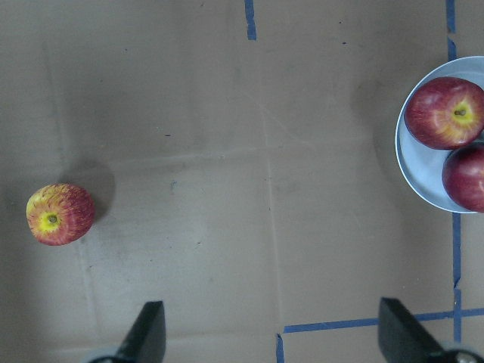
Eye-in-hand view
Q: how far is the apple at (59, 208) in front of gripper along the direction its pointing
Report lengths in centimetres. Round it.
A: I'd say 22 centimetres.
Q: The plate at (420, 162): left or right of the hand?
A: My answer: right.
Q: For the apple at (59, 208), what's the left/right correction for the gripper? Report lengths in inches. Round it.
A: Best guess: 8 inches left.
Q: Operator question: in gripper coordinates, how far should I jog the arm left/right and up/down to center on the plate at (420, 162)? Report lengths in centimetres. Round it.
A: You'd move 20 centimetres right and 5 centimetres up.
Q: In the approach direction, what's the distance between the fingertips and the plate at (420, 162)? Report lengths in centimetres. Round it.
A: Roughly 28 centimetres ahead of the tips.
